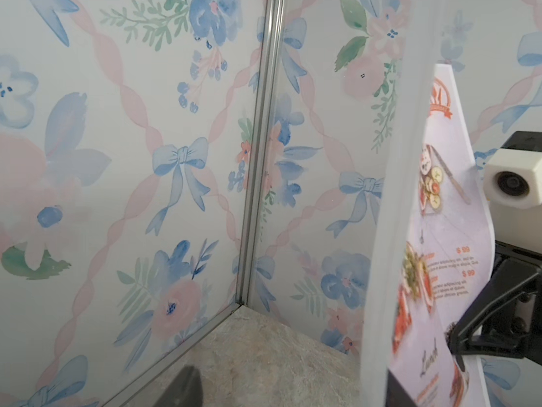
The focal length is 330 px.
Tell me whether the jaws would still fall short of the menu once pushed 72 mm along their axis. Reply YES or NO.
Answer:
YES
does the tool need to go right to center on the menu
Reply YES or NO.
Answer:
YES
